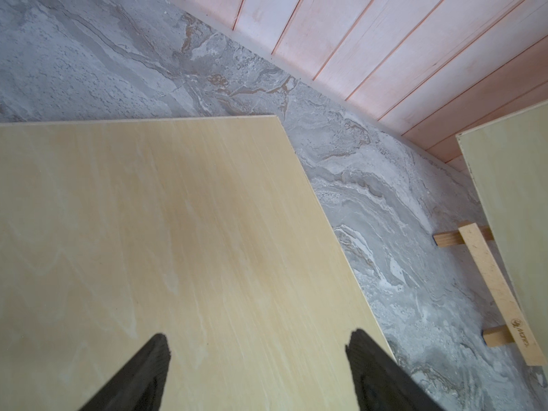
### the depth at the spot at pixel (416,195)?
15.1 inches

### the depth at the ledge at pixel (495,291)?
12.8 inches

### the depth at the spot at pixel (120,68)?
8.5 inches

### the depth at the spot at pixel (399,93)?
15.1 inches

